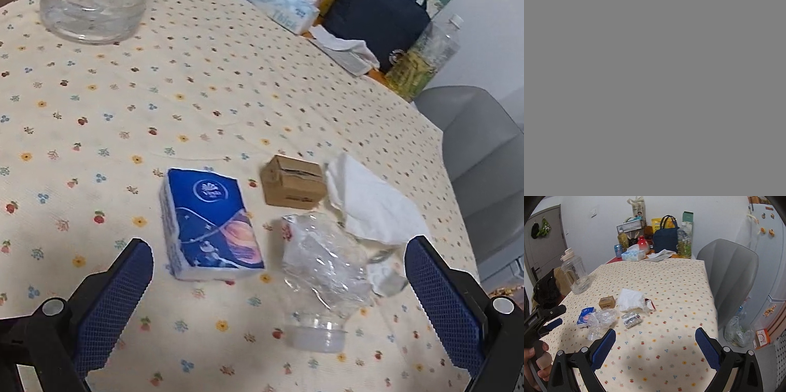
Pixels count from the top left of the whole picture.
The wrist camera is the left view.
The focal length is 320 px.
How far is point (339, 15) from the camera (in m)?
0.67
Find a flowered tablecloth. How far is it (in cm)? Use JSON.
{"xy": [18, 131], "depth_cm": 16.5}
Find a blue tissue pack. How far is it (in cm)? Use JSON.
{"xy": [210, 230], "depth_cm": 17.9}
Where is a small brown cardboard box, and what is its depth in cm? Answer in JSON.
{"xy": [291, 181], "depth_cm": 24.3}
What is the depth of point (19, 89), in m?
0.18
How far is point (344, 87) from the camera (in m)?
0.51
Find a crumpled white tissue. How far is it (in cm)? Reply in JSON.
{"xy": [368, 203], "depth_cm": 27.4}
